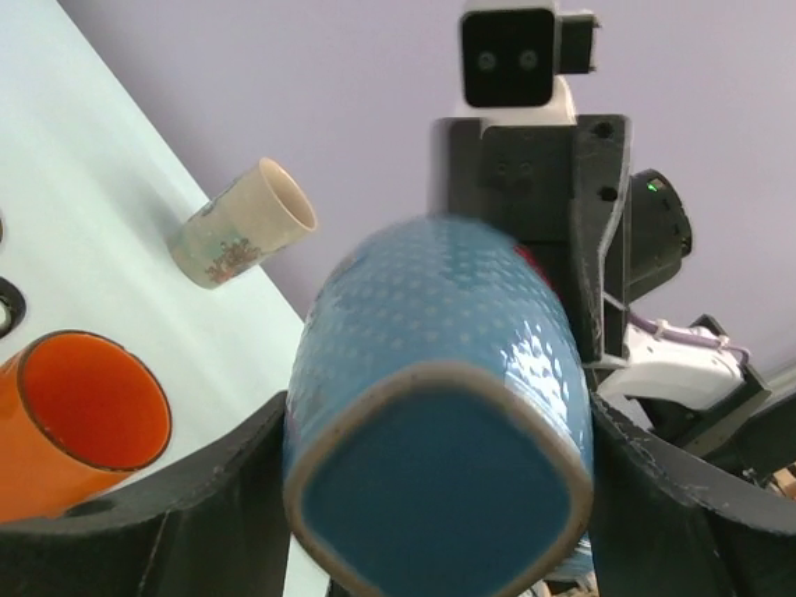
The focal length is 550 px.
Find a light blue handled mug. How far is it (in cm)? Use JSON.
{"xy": [438, 421], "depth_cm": 9.0}
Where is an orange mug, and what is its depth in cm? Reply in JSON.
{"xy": [85, 410], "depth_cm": 33.4}
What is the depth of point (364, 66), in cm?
72.5
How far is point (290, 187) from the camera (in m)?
0.628
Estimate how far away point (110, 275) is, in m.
0.481
